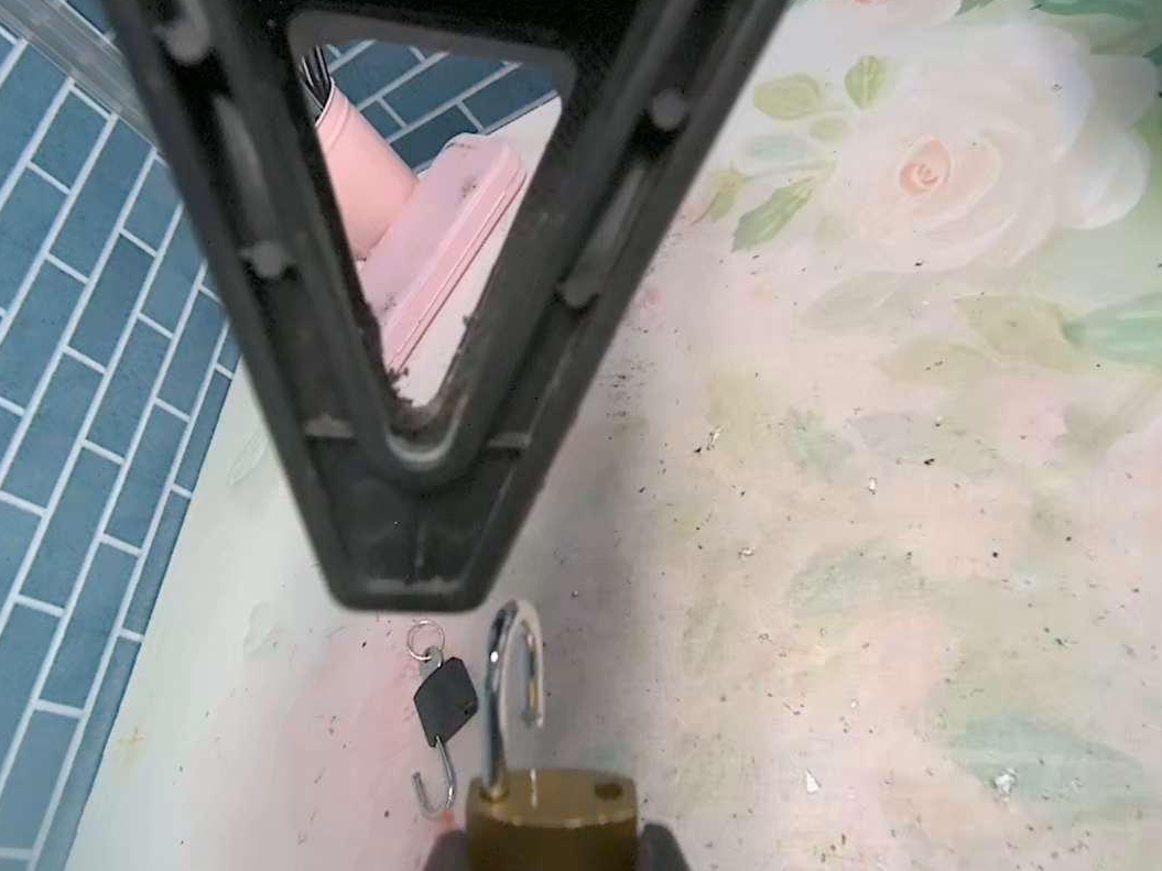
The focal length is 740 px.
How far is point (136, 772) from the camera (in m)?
0.520
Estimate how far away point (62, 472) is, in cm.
59.6
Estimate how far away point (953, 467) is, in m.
0.296
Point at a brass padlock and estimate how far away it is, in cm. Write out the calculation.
Pixel: (552, 823)
Endpoints: (470, 784), (634, 788)
Span in the image = √((634 - 470)² + (788 - 784)²) = 164 px
Real span ≈ 2.0 cm
Depth = focal length × real span / span in the image = 740 × 2.0 / 164 = 9.0 cm
